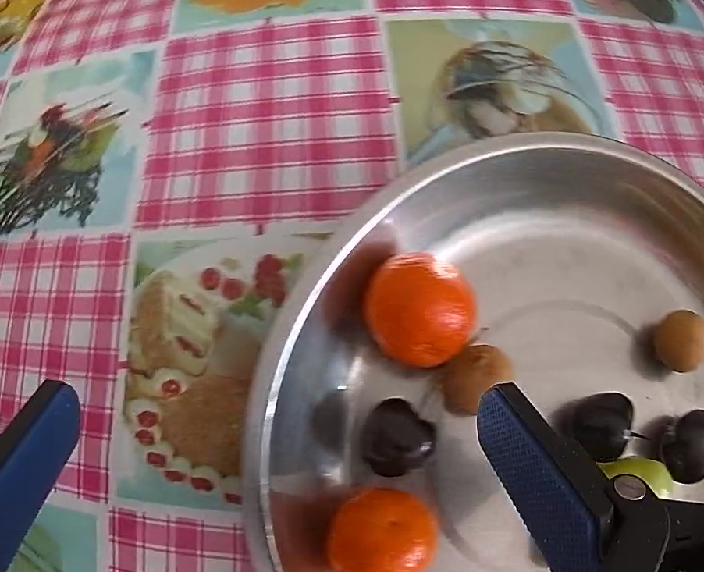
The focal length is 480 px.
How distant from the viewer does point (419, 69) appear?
227 mm

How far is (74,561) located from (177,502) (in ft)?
0.20

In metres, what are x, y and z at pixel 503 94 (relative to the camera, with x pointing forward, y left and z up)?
(0.222, -0.079, 0.094)

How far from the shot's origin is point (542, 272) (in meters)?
0.19

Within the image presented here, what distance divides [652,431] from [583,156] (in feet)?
0.39

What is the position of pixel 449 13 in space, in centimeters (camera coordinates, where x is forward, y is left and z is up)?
(23.8, -6.1, 15.2)

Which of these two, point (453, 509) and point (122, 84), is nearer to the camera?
point (453, 509)

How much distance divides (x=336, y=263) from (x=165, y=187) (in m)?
0.10

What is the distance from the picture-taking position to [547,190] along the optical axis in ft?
0.61

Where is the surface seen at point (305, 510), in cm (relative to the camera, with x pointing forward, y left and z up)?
(15.4, 1.4, -7.9)

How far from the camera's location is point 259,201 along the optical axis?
210 mm

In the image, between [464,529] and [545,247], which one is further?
[545,247]

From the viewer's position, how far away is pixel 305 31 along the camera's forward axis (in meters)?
0.24

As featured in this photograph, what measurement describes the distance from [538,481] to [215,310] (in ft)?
0.48

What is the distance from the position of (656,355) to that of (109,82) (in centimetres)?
32.0

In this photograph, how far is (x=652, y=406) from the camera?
17.5 centimetres

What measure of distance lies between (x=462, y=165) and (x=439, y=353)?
0.227 ft

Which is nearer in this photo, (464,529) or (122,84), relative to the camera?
(464,529)

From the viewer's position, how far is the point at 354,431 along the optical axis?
0.18 m

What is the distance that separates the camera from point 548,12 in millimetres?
238

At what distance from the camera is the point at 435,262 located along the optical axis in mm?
167

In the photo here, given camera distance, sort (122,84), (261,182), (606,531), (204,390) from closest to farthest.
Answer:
(606,531) → (204,390) → (261,182) → (122,84)

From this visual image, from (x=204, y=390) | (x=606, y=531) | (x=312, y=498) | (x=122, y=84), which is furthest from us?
(x=122, y=84)
